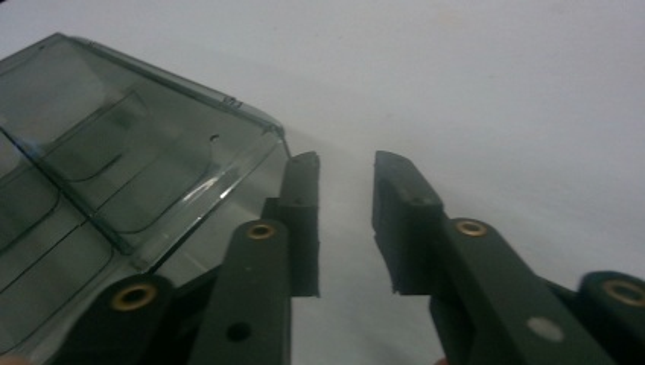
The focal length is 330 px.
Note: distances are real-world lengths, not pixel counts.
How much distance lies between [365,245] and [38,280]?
131mm

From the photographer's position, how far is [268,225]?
7.4 centimetres

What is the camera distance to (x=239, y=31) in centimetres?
25.4

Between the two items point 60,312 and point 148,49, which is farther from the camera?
point 148,49

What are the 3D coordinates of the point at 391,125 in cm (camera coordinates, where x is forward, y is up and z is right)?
(16.4, 2.8, 3.5)

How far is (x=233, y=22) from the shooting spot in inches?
10.44

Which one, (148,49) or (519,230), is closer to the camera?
(519,230)

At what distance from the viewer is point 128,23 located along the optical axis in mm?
304

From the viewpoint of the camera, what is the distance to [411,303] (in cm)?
11.2

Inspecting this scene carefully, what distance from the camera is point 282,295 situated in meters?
0.055

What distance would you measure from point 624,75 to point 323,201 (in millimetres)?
153

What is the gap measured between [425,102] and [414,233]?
11.0 cm

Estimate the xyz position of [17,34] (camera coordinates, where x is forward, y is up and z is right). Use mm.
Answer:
(337, 152, -311)

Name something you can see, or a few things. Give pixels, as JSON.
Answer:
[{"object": "box", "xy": [114, 169]}]

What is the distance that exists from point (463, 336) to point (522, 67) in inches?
6.26

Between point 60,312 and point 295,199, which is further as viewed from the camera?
point 60,312

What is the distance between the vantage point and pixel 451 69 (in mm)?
181

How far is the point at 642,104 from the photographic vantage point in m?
0.142
